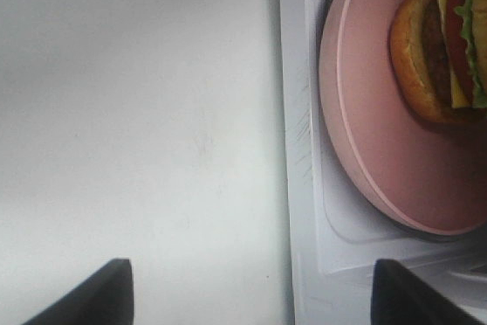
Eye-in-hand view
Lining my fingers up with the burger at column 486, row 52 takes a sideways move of 138mm to the right.
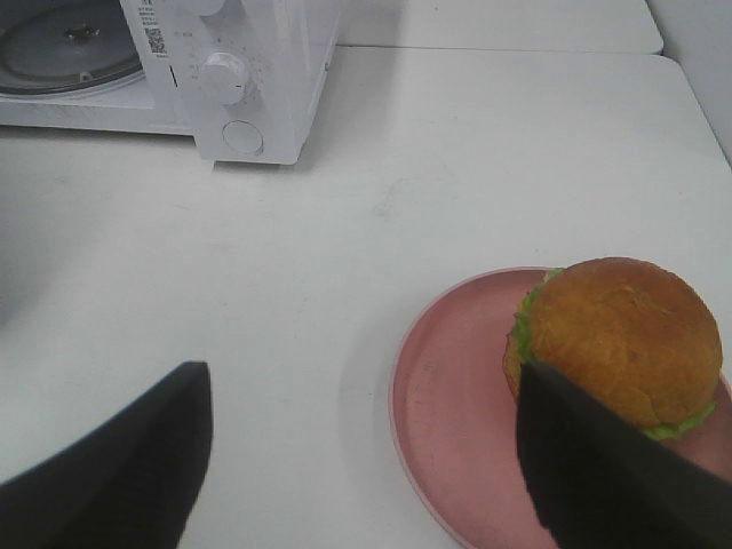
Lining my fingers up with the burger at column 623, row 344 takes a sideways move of 138mm to the right.
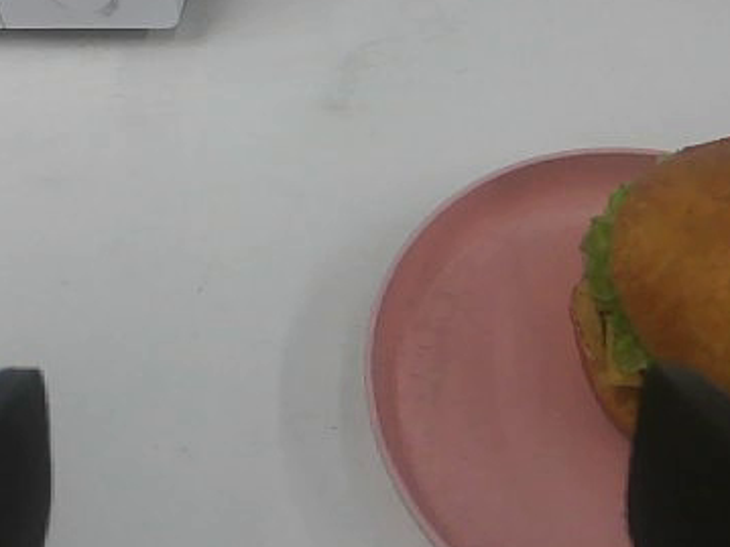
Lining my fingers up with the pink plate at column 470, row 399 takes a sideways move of 55mm to the right.
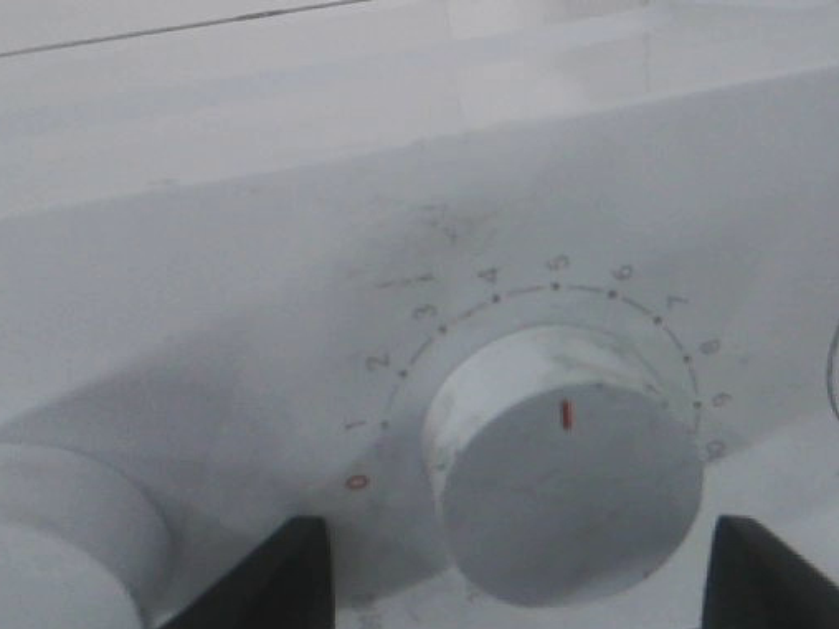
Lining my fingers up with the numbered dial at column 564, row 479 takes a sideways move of 7mm to the right.
